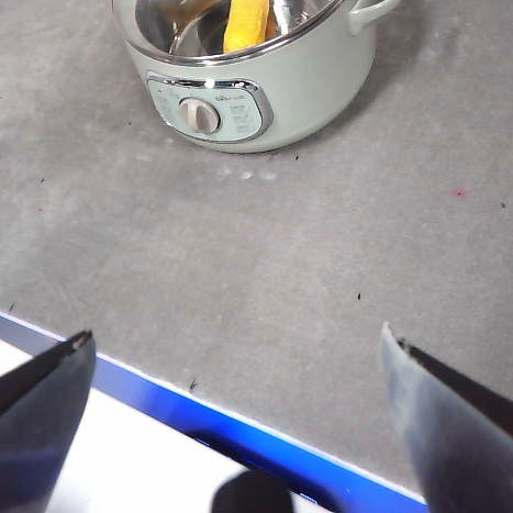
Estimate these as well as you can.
(1) depth of the knob seen at column 199, row 114
A rough figure will do.
Solution: about 45 cm
(2) From the TCP, which is closer: the yellow corn seen at column 245, row 29 or the pot handle seen at column 365, row 15?
Solution: the pot handle
(3) If the jaws kept going straight ahead, would they pass within 3.6 cm of the knob seen at column 199, row 114? Reply YES or NO.
Solution: NO
